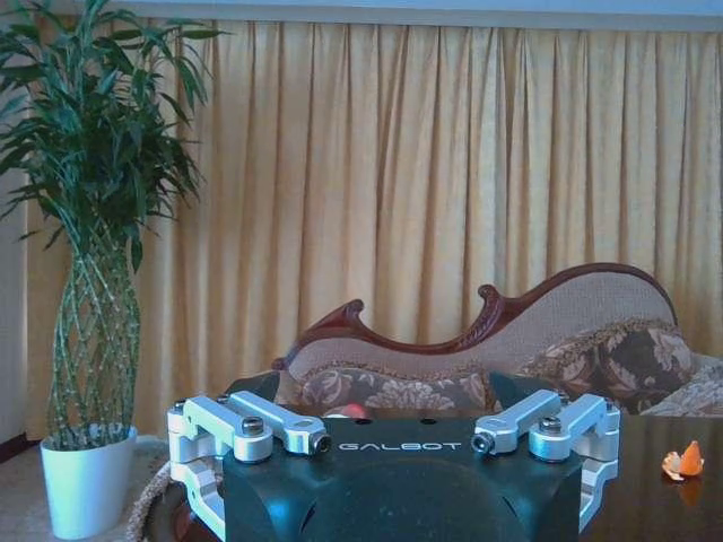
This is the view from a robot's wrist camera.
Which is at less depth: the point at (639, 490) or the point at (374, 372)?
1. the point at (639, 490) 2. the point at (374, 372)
1. the point at (639, 490)
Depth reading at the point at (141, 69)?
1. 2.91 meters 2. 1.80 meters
2. 1.80 meters
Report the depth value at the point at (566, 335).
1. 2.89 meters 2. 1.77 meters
2. 1.77 meters
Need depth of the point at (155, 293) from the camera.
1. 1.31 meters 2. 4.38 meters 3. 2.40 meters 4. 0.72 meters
3. 2.40 meters
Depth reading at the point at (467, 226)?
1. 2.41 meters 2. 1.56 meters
1. 2.41 meters
